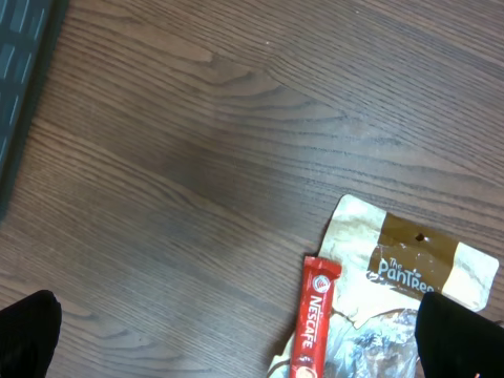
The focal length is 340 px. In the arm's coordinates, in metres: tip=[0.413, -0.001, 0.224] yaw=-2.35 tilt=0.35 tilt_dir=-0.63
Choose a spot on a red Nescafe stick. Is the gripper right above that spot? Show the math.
Red Nescafe stick: at (322, 269)
Where the gripper would land: (246, 199)
Error right in the image ≈ 0.070 m
Error up in the image ≈ -0.060 m
Image right, in the arm's axes = (cos(yaw), sin(yaw)) = (cos(-2.35), sin(-2.35)) = (-0.703, -0.711)
Image up, in the arm's axes = (-sin(yaw), cos(yaw)) = (0.711, -0.703)
Move = error right × image right + error up × image up = 0.070 × (-0.703, -0.711) + (-0.060) × (0.711, -0.703) = (-0.092, -0.008) m
Target = tip + move = (0.413, -0.001) + (-0.092, -0.008) = (0.321, -0.009) m
Distance to move = √((-0.092)² + (-0.008)²) = 0.092 m
Lined up (within 0.02 m)? 0.092 ≥ 0.02, so no
